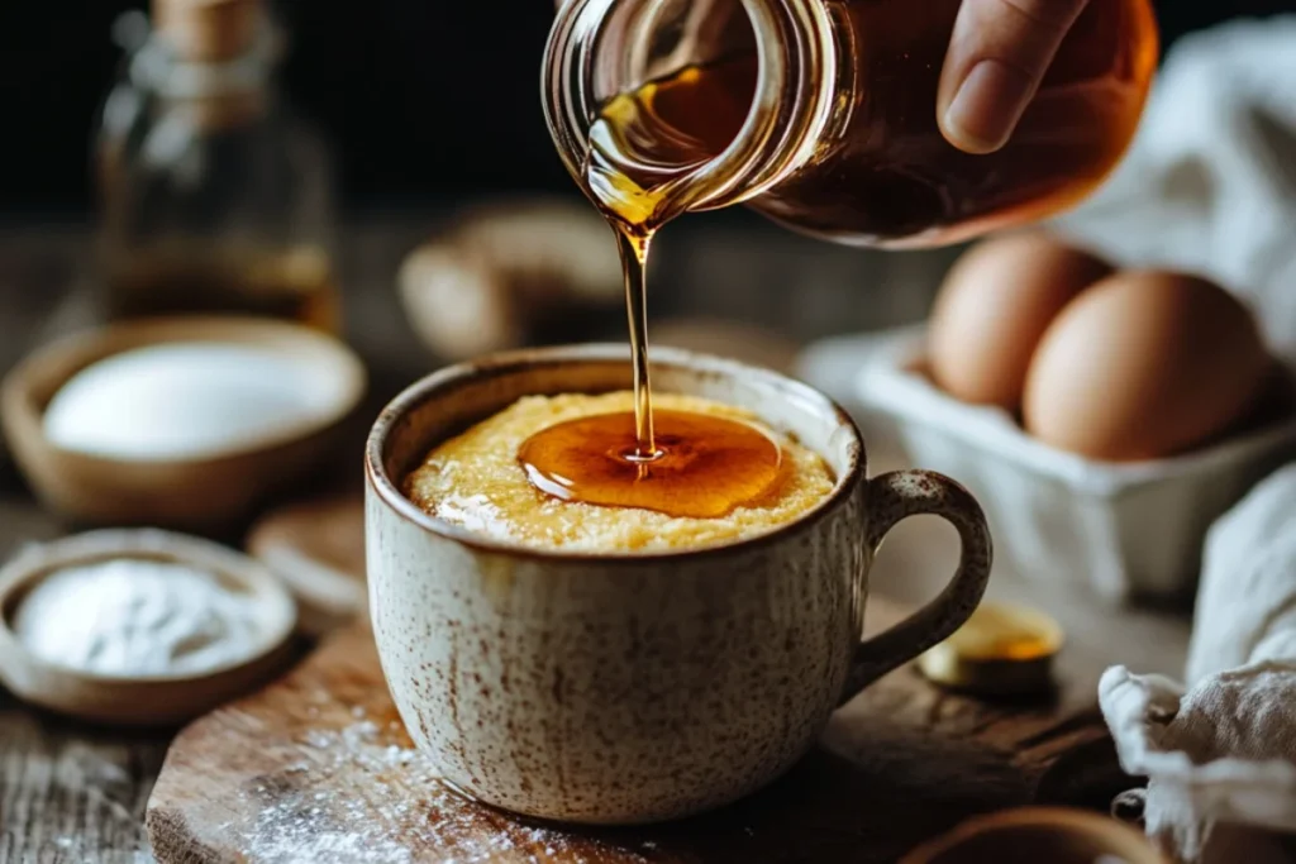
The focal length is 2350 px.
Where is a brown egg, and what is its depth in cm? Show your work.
Position in the image: (1143, 367)
Endpoints: (1024, 406), (1257, 333)
Span in pixels = sqrt((1257 - 1024)^2 + (406 - 333)^2) = 244 px
Physical span: about 5.7 cm
Distance from the camera = focal length * physical span / span in pixels = 2350 * 5.7 / 244 = 54.9 cm
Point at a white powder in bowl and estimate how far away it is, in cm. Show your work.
Position in the image: (184, 401)
Endpoints: (47, 415), (327, 386)
Span in pixels = sqrt((327 - 47)^2 + (415 - 386)^2) = 281 px
Physical span: about 7.5 cm
Distance from the camera = focal length * physical span / span in pixels = 2350 * 7.5 / 281 = 62.7 cm
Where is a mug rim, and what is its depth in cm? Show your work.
Position in the image: (586, 358)
Endpoints: (368, 443), (866, 450)
Span in pixels = sqrt((866 - 368)^2 + (450 - 443)^2) = 498 px
Physical span: about 9.7 cm
Distance from the camera = focal length * physical span / span in pixels = 2350 * 9.7 / 498 = 45.8 cm
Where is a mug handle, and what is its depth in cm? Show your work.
Position in the image: (951, 600)
Endpoints: (844, 703), (942, 476)
Span in pixels = sqrt((942 - 844)^2 + (703 - 476)^2) = 247 px
Physical span: about 4.8 cm
Distance from the camera = focal length * physical span / span in pixels = 2350 * 4.8 / 247 = 45.7 cm
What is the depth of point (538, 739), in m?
0.426
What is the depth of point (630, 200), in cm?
45.5
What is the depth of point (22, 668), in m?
0.507
